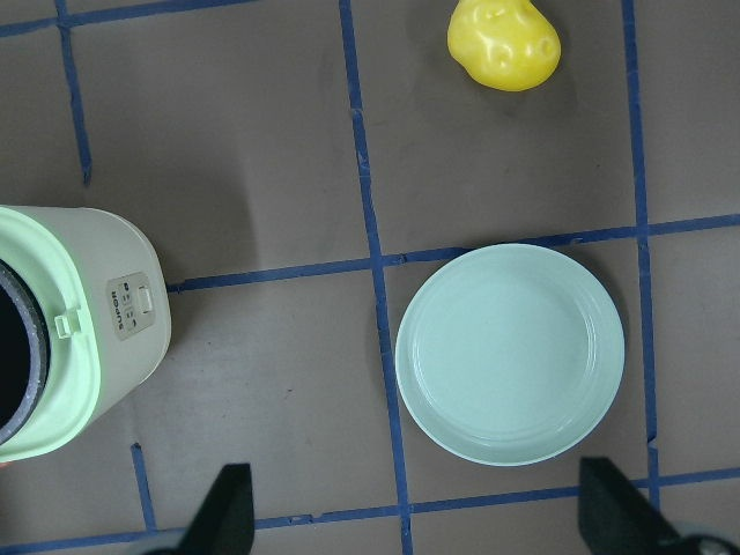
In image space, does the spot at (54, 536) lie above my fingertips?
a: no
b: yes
a
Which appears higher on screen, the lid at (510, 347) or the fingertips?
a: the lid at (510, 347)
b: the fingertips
a
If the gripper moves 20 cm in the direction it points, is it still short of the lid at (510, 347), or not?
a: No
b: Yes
b
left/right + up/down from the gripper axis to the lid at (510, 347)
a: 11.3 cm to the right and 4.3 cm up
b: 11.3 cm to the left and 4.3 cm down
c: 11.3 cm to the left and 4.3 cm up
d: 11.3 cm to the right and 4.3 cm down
d
